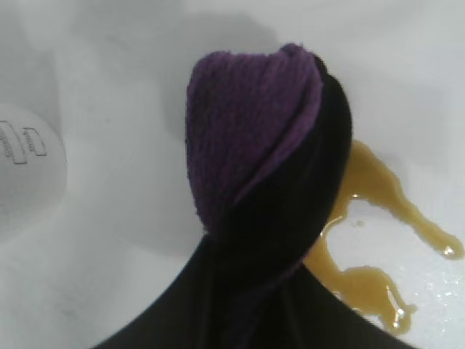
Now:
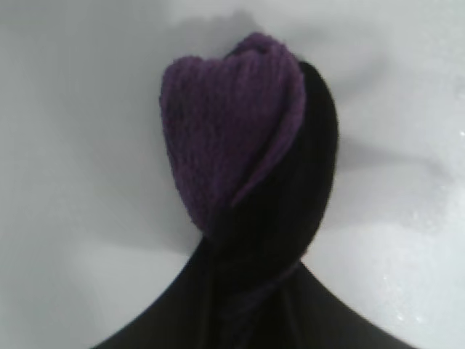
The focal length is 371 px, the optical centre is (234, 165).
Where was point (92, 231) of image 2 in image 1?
hidden
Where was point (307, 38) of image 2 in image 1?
out of view
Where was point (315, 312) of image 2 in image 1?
on the gripper
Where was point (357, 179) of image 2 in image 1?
out of view
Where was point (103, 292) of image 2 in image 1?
out of view
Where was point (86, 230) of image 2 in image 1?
hidden
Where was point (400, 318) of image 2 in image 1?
out of view
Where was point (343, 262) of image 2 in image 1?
out of view
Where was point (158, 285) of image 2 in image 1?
out of view
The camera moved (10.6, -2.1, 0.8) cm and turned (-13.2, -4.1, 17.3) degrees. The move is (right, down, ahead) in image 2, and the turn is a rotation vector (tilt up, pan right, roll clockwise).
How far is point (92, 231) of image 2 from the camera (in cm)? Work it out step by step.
Match in image 1: hidden, so can't triangulate
Depth: about 14.8 cm
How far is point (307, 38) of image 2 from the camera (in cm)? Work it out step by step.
Match in image 1: out of view, so can't triangulate
Depth: about 11.3 cm
